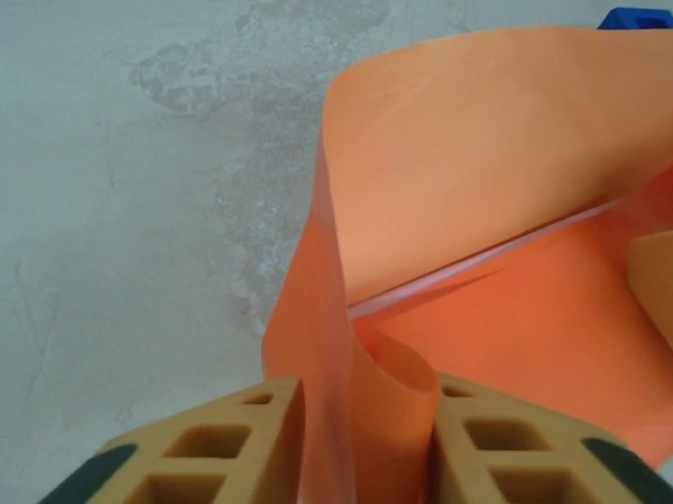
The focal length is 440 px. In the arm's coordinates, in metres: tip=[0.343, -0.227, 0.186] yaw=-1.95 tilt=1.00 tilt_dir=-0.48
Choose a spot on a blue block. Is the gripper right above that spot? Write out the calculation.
Blue block: at (620, 17)
Where the gripper would land: (304, 451)
Gap right in the picture ≈ 0.237 m
Gap up in the picture ≈ 0.324 m
Picture right, in the arm's axes = (cos(yaw), sin(yaw)) = (cos(-1.95), sin(-1.95)) = (-0.370, -0.929)
Picture up, in the arm's axes = (-sin(yaw), cos(yaw)) = (0.929, -0.370)
Move = gap right × picture right + gap up × picture up = 0.237 × (-0.370, -0.929) + 0.324 × (0.929, -0.370) = (0.213, -0.340) m
Target = tip + move = (0.343, -0.227) + (0.213, -0.340) = (0.556, -0.567) m
Length of the move = √(0.213² + (-0.340)²) = 0.401 m
Lined up (within 0.02 m)? 0.401 ≥ 0.02, so no
